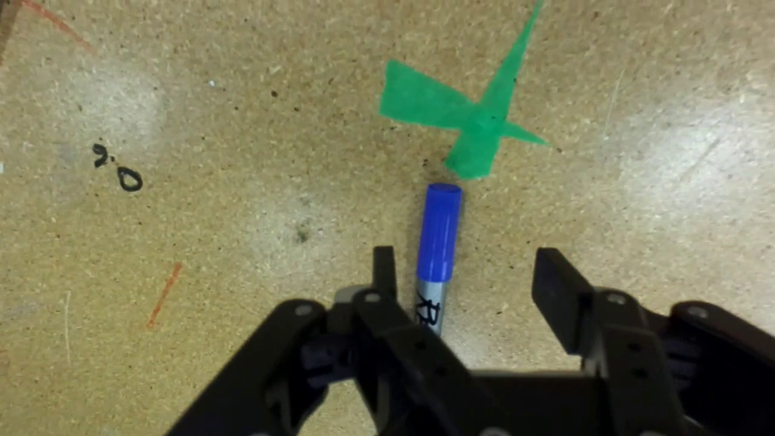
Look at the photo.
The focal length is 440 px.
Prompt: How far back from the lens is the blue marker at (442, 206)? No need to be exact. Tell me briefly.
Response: Somewhere near 8 inches.

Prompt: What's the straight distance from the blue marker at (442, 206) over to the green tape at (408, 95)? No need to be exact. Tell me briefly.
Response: ~2 inches

